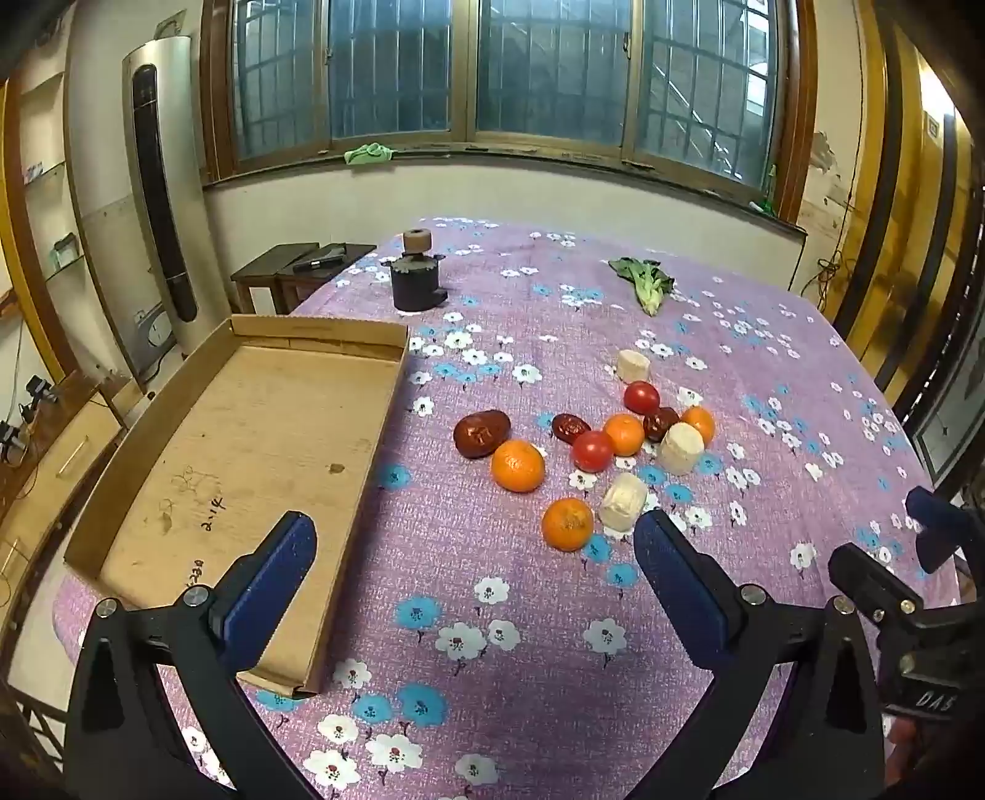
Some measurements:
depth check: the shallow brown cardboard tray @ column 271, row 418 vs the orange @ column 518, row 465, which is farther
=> The shallow brown cardboard tray
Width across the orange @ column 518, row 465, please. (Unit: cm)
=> 3.5 cm
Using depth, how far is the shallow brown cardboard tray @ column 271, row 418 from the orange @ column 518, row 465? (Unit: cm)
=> 20.4 cm
